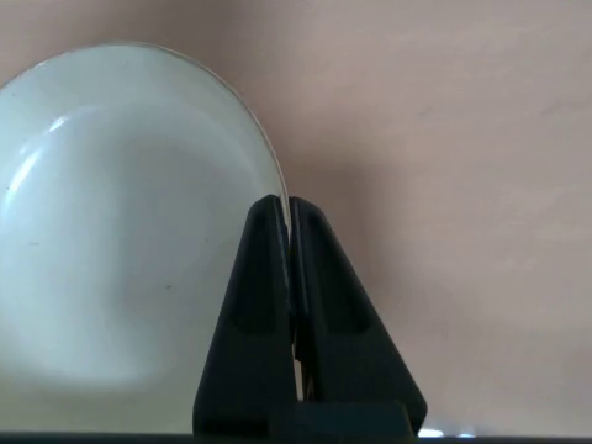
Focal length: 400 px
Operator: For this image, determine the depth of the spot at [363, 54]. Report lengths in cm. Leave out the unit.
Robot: 19.2
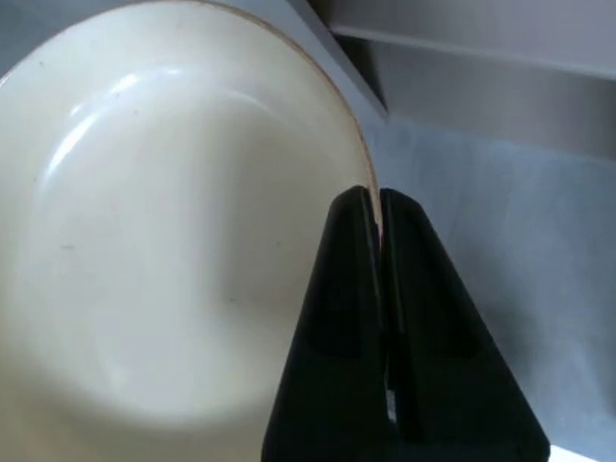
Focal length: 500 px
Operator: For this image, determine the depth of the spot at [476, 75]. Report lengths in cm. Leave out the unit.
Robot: 71.5
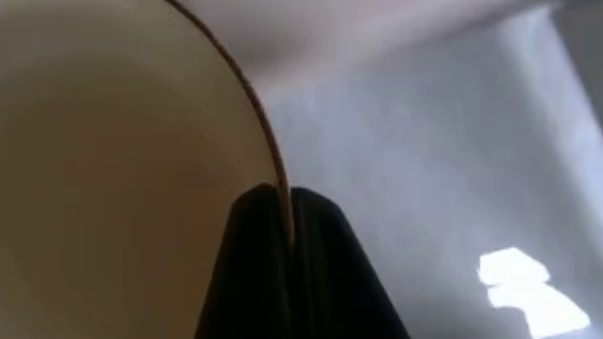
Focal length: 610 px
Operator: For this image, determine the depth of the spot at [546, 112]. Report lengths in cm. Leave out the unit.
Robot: 60.0
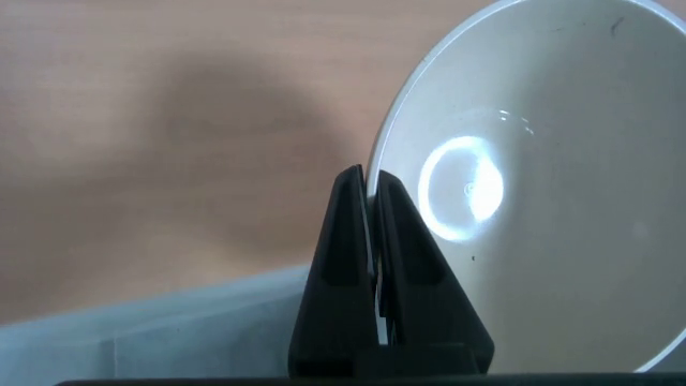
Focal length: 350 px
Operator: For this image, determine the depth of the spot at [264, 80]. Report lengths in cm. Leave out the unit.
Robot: 30.2
